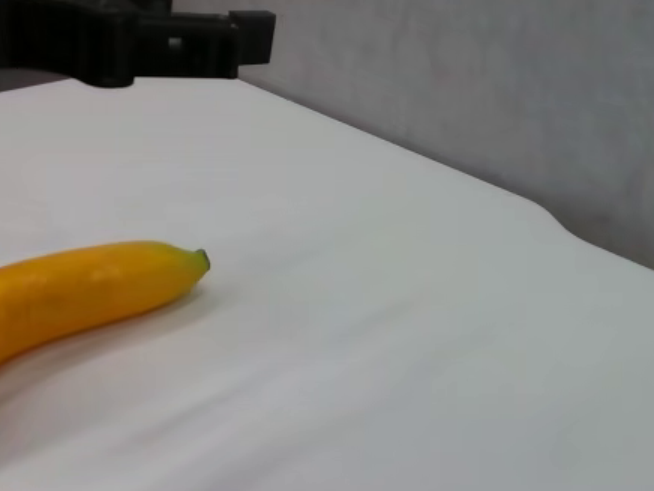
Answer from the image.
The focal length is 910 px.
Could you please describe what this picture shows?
A yellow banana with a greenish tip lies partly in view on a white surface, with a black gripper part at the upper left and a grey backdrop behind.
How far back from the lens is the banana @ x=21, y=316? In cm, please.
43.1 cm
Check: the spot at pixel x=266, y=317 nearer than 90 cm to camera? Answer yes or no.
yes
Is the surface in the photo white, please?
Yes, it is white.
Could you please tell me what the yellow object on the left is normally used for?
Eating, as a fruit
